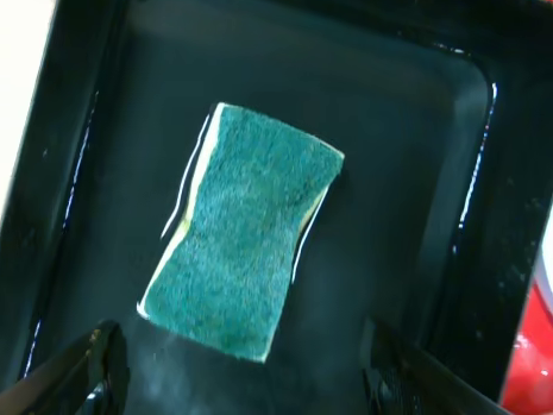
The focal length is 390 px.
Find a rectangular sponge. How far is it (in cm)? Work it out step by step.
Position in the image: (244, 231)
Opposite edges: (195, 342), (281, 123)
Span in pixels = sqrt((281 - 195)**2 + (342 - 123)**2) = 235 px
Real span ~ 8.7 cm
Depth = focal length * real span / span in pixels = 390 * 8.7 / 235 = 14.4 cm
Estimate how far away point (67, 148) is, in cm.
15.4
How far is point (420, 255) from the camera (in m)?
0.177
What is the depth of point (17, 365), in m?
0.160
